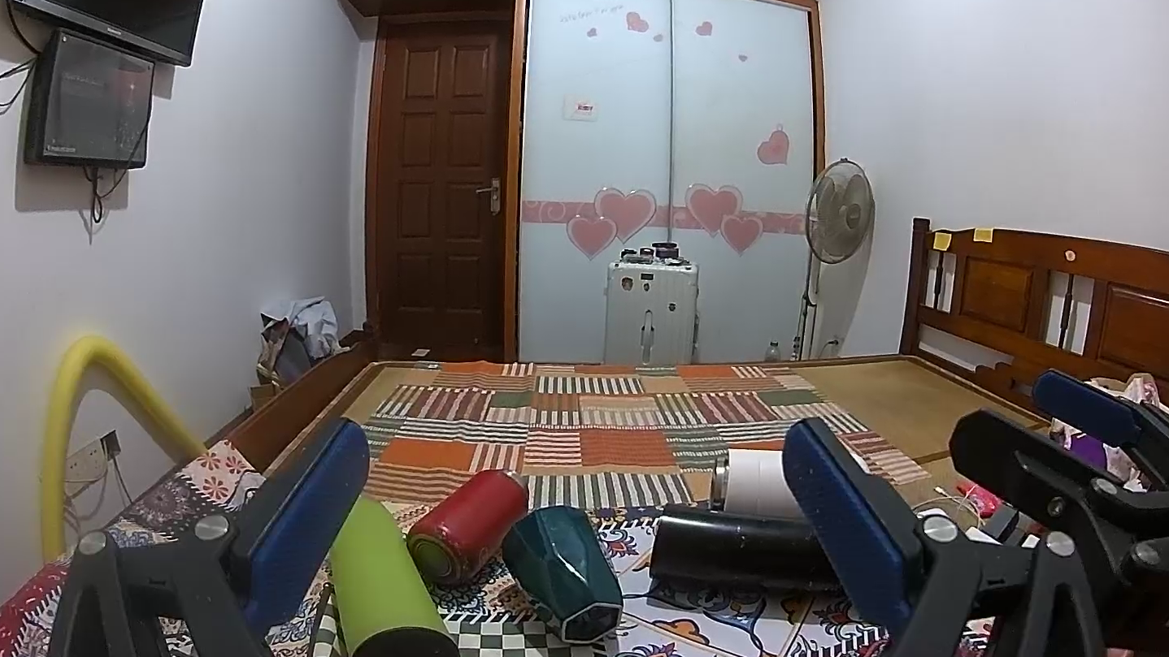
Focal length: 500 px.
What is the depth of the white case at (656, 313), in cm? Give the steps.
Real span ≈ 35.2 cm
Endpoints: (606, 312), (695, 315)
Span in pixels = √((695 − 606)² + (315 − 312)²) = 89 px
Distance = focal length × real span ÷ span in pixels = 500 × 35.2 ÷ 89 = 197.8 cm
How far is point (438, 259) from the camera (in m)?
2.87
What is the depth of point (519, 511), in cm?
38.9
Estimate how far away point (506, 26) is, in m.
2.69
